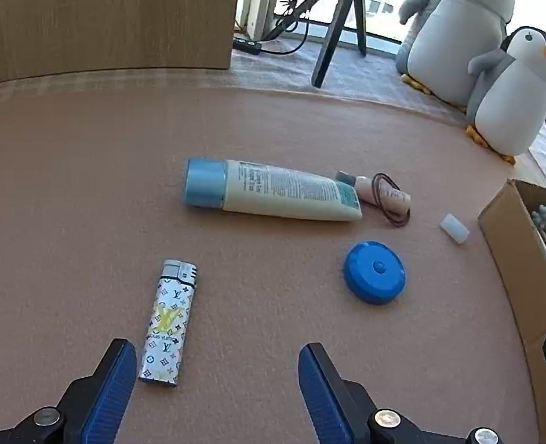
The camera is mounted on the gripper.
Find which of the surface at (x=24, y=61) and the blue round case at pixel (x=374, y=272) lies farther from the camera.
the surface at (x=24, y=61)
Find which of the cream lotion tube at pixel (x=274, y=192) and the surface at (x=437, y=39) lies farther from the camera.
the surface at (x=437, y=39)
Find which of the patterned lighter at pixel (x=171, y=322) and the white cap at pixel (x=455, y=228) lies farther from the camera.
the white cap
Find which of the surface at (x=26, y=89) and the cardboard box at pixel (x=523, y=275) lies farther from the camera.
the surface at (x=26, y=89)
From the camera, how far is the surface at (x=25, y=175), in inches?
10.1 in
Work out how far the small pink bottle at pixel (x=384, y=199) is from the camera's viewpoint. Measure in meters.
0.310 m
